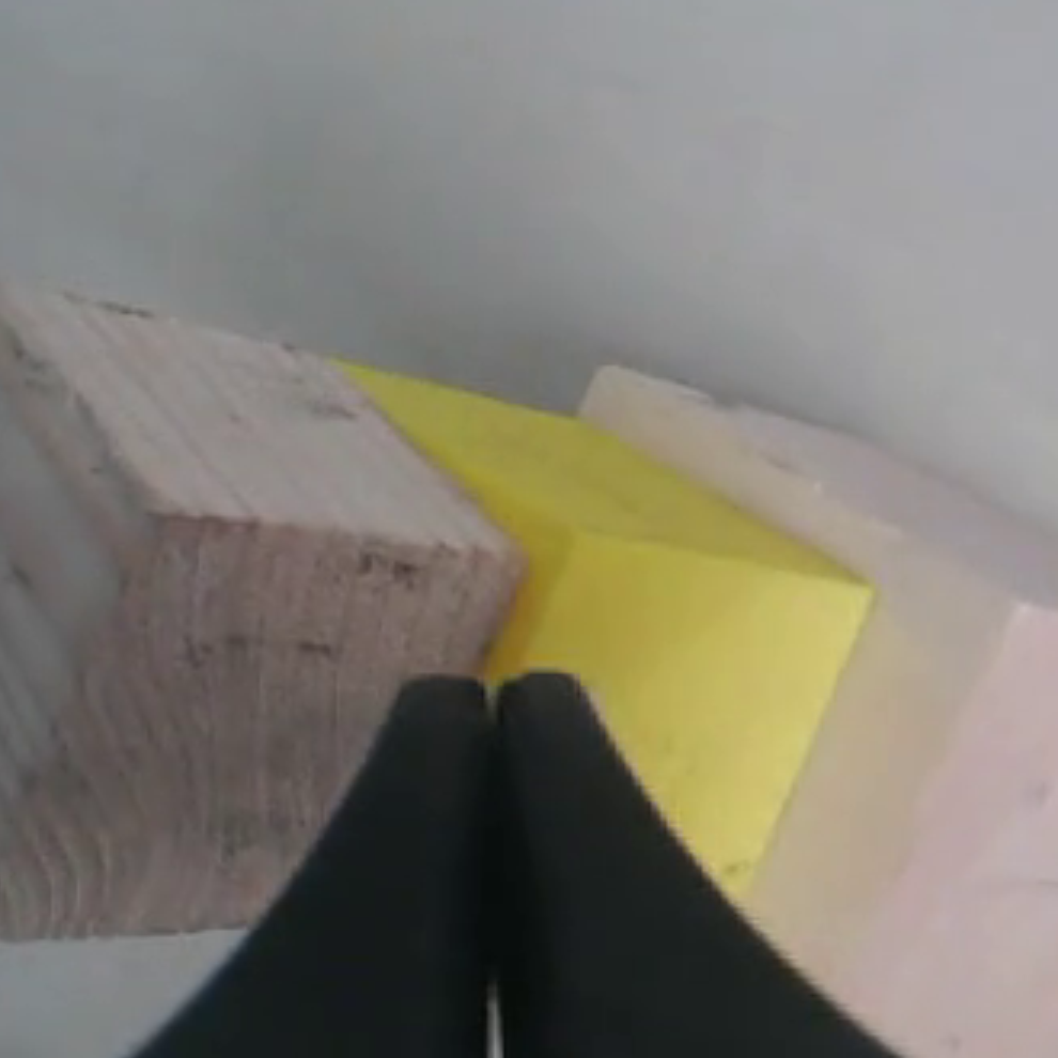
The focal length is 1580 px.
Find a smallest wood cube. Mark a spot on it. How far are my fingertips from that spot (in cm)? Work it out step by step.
Where the fingertips would meet: at (492, 798), depth ≈ 12.0 cm
Smallest wood cube: at (152, 578), depth ≈ 14.4 cm
Forward = object depth - fingertip depth = 14.4 - 12.0 = 2.4 cm
Right of the fingertips ≈ -3.1 cm
Down from the fingertips ≈ -1.3 cm
Distance = √(forward² + right² + down²) = √(2.4² + (-3.1)² + (-1.3)²) = 4.1 cm
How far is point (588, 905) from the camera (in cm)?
8.4
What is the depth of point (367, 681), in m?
0.165
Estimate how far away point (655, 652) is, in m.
0.186
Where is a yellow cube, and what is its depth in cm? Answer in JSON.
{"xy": [710, 626], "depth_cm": 19.1}
